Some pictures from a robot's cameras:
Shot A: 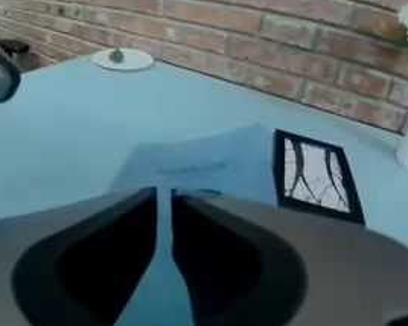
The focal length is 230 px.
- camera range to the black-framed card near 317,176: 300 millimeters.
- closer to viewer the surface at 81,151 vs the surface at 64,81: The surface at 81,151.
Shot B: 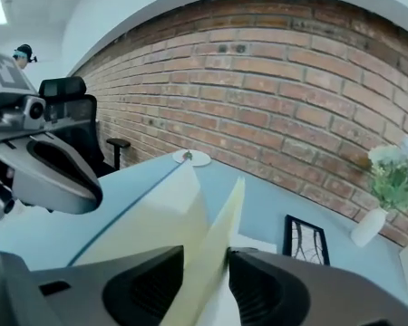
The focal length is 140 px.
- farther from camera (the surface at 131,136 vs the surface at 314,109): The surface at 131,136.
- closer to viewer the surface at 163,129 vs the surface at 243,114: The surface at 243,114.
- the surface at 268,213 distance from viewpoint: 319 millimeters.
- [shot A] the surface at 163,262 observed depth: 199 millimeters.
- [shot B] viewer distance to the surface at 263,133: 451 millimeters.
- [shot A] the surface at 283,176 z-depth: 291 millimeters.
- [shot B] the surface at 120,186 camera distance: 340 millimeters.
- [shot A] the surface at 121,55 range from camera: 480 millimeters.
